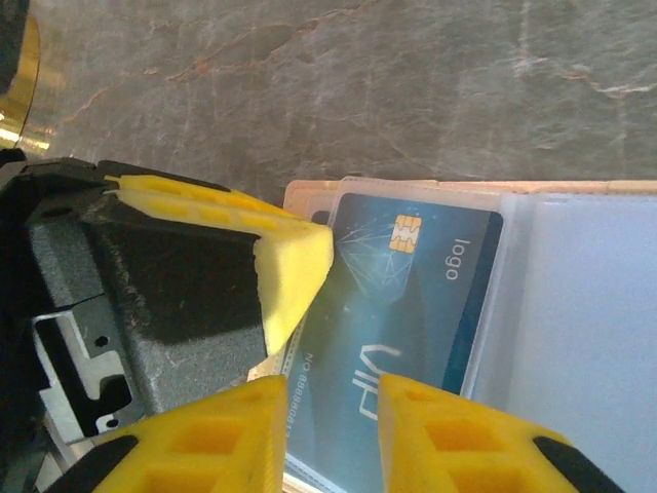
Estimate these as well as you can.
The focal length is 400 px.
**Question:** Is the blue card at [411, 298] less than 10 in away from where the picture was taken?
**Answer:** yes

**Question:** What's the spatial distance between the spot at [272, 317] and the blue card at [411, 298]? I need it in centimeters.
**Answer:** 4.0

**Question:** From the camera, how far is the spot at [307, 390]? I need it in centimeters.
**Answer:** 12.9

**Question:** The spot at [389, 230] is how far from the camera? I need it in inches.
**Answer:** 4.9

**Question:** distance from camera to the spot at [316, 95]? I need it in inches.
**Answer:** 6.1

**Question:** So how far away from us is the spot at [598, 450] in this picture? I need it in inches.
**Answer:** 3.5

